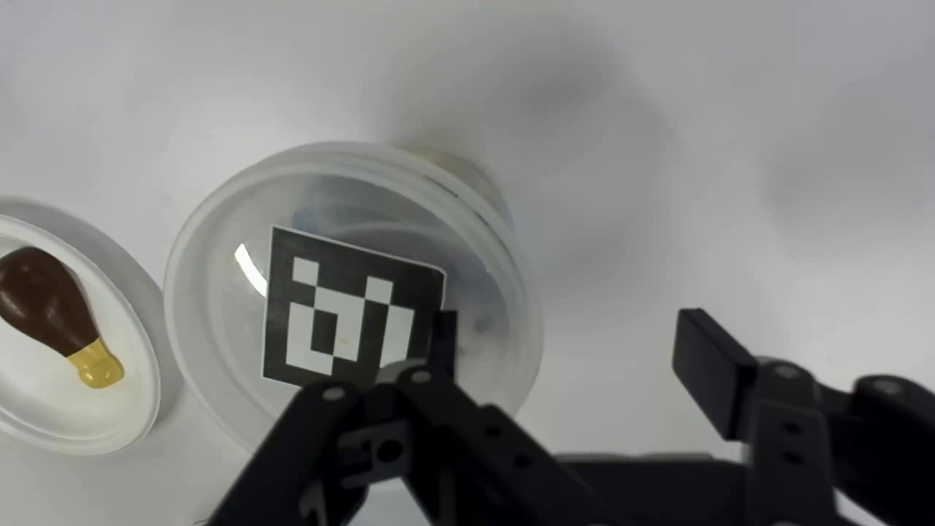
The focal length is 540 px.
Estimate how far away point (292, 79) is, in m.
0.226
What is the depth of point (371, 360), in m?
0.177
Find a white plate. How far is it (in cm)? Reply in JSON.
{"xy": [73, 418], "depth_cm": 32.3}
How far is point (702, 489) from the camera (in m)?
0.088
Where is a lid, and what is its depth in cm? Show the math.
Pixel: (345, 239)
Endpoints: (166, 313), (524, 262)
Size in the image = √((524 − 166)² + (313 − 262)²) = 362 px
Real size ≈ 11.6 cm
Depth = focal length × real size / size in the image = 540 × 11.6 / 362 = 17.3 cm
